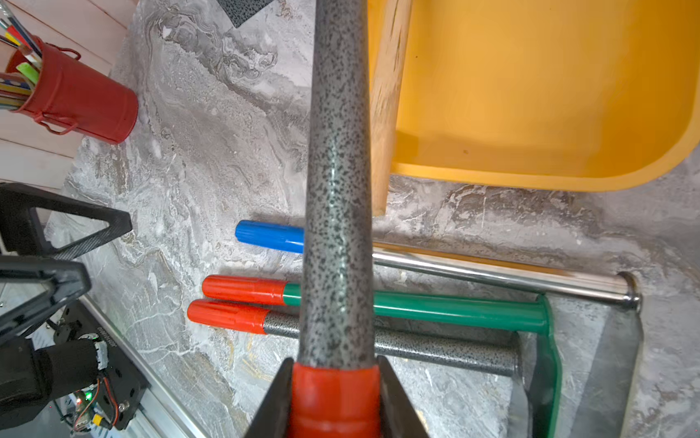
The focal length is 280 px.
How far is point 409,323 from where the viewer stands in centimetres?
26.8

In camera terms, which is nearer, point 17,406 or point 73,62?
point 17,406

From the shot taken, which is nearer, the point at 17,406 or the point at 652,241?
the point at 652,241

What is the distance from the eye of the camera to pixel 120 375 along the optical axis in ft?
1.196

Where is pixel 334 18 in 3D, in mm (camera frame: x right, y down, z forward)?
(-6, -68, 99)

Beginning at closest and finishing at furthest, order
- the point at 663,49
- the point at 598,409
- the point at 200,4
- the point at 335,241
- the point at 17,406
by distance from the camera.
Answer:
1. the point at 335,241
2. the point at 663,49
3. the point at 598,409
4. the point at 17,406
5. the point at 200,4

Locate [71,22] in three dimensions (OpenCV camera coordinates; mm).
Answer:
(-459, -302, 426)

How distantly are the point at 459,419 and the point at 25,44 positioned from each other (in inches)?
23.83

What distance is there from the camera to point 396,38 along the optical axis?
218 mm

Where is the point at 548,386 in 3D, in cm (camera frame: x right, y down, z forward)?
(13.5, 10.6, 19.6)

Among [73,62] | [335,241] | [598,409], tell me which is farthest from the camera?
[73,62]

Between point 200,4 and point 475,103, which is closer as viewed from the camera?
point 475,103

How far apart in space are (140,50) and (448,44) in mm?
482

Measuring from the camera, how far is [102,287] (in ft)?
1.328

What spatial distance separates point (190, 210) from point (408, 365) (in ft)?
1.060

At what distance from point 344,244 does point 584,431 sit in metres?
0.277

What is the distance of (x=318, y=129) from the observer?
0.292 ft

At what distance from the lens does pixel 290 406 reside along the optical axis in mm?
72

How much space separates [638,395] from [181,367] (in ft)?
1.486

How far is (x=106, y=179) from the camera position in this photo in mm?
428

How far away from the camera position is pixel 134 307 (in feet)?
1.246

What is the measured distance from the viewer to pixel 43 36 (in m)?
0.409

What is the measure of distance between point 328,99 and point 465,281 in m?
0.226
